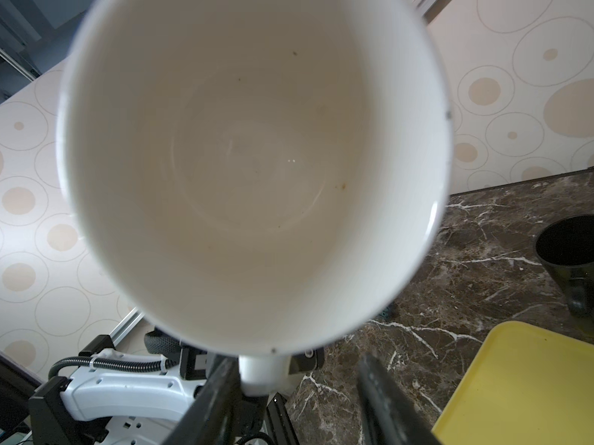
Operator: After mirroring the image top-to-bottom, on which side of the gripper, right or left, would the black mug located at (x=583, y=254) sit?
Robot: Right
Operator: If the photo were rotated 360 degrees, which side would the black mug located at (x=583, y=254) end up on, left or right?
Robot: Right
